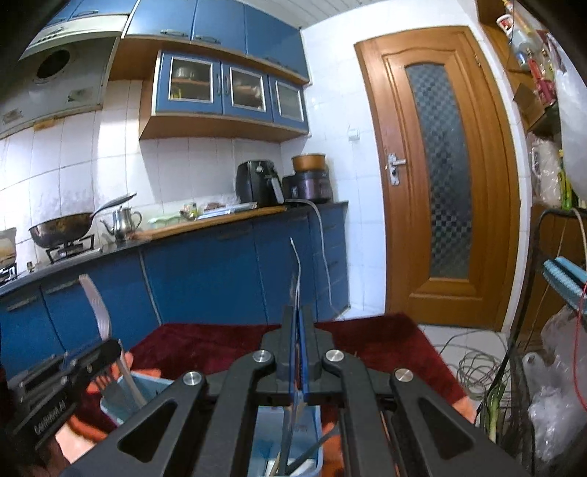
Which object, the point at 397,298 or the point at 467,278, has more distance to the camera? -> The point at 397,298 is further.
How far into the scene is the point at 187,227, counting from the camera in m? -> That's 0.661 m.
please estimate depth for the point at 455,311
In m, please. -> It's about 1.064 m away.
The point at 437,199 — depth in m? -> The camera is 1.023 m from the point at 437,199.
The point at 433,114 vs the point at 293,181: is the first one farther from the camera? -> no
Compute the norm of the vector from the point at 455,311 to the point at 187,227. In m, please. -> That's roughly 1.436 m.
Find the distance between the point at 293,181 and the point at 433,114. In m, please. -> My estimate is 0.967 m.
